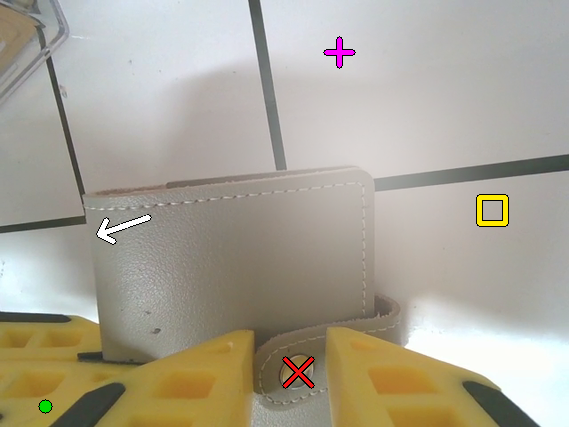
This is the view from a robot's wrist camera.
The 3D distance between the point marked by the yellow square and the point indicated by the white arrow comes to 0.103 meters.
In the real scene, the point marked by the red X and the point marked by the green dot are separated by 0.058 meters, point to point.
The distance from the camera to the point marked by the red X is 0.091 meters.
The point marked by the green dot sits 0.075 meters from the camera.
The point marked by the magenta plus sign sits 0.101 meters from the camera.
